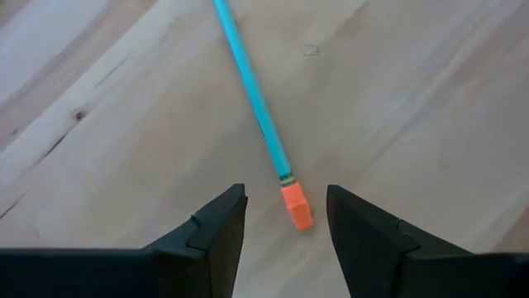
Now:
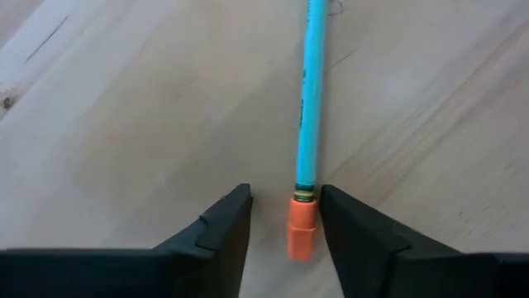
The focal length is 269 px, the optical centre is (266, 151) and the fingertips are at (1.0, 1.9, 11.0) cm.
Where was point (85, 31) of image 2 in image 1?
[139, 65]
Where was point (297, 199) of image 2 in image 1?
[288, 185]
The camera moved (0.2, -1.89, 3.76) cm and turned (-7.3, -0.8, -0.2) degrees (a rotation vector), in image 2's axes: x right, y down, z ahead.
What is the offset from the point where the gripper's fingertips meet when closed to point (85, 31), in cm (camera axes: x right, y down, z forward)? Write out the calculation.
In image 1: (139, 65)
Lens distortion: small
Without the rotation = (139, 65) rotated by (7.3, 0.8, 0.2) degrees = (138, 26)
Shift in x = 138 - 85 = 53 px
Pixels from centre = 138 - 266 = -128 px
Depth = (focal length * move right - pixels from centre * move ahead) / shift = (269 * 0.2 - (-128) * 3.76) / 53 = (53.8 - (-481.28)) / 53 = 535.08 / 53 = 10.1 cm
Right of the camera = (x - centre x) * depth / focal length = (85 - 266) * 10.1 / 269 = -6.8 cm
Down from the camera = (y - centre y) * depth / focal length = (31 - 151) * 10.1 / 269 = -4.5 cm
From the fingertips = (right, down, depth) - fingertips = (-6.8, -4.5, 10.1) - (1.0, 1.9, 11.0) = (-7.8, -6.4, -0.9) cm
Between the fingers? no
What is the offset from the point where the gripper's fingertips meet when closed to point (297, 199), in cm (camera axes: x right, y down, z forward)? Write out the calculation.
In image 1: (288, 185)
Lens distortion: small
Without the rotation = (288, 185) rotated by (7.3, 0.8, 0.2) degrees = (292, 151)
Shift in y = 151 - 199 = -48 px
Pixels from centre = 151 - 151 = 0 px
Depth = (focal length * move down - pixels from centre * move ahead) / shift = (269 * (-1.89) - 0 * 3.76) / (-48) = (-508.41 - 0) / (-48) = -508.41 / (-48) = 10.6 cm
Right of the camera = (x - centre x) * depth / focal length = (297 - 266) * 10.6 / 269 = 1.2 cm
Down from the camera = (y - centre y) * depth / focal length = (199 - 151) * 10.6 / 269 = 1.9 cm
From the fingertips = (right, down, depth) - fingertips = (1.2, 1.9, 10.6) - (1.0, 1.9, 11.0) = (0.2, 0.0, -0.4) cm
Between the fingers? yes
